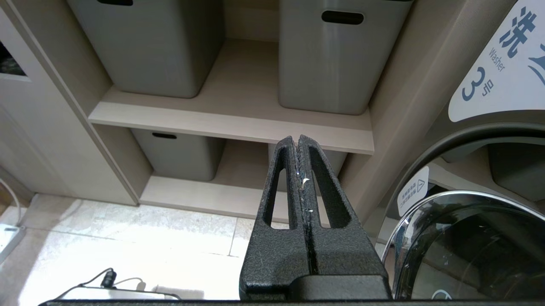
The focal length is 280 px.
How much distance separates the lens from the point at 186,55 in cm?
64.8

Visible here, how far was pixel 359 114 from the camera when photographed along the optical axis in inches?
28.78

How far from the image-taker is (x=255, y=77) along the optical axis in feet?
2.702

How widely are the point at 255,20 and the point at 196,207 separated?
2.210 ft

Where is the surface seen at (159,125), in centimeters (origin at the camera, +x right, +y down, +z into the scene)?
(-28.5, -7.3, 68.9)

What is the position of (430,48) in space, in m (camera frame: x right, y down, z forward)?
(0.252, -0.170, 0.439)

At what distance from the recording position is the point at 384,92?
0.632 m

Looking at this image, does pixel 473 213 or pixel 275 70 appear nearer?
pixel 473 213

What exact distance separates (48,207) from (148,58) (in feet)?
2.465

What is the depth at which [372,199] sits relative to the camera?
0.733m

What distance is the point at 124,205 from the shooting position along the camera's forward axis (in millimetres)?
1013

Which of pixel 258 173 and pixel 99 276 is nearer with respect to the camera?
pixel 99 276

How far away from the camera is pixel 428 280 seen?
17.09 inches

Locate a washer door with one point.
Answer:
(468, 247)

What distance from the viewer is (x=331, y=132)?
697mm

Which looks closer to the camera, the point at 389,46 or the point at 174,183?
the point at 389,46

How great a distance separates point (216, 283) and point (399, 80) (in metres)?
0.765

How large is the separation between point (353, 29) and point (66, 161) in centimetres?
87.1
